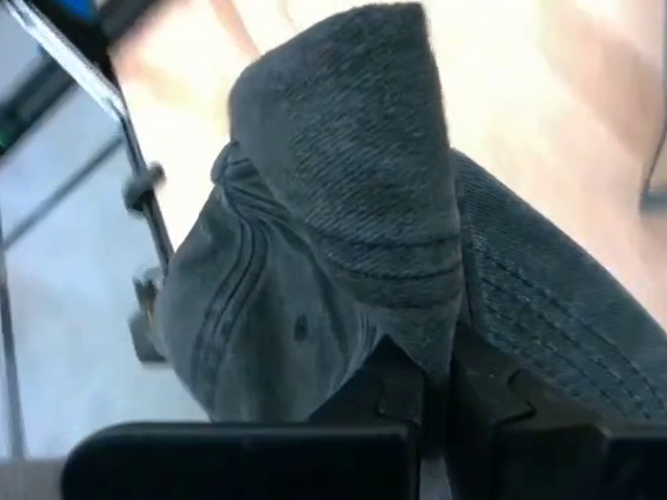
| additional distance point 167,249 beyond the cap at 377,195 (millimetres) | 402 |
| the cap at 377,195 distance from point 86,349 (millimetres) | 2181 |
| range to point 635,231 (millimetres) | 273 |
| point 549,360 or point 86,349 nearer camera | point 549,360 |
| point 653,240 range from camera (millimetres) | 266 |
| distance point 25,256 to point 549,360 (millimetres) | 2775 |
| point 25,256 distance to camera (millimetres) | 2390 |
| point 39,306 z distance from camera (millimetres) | 2218 |
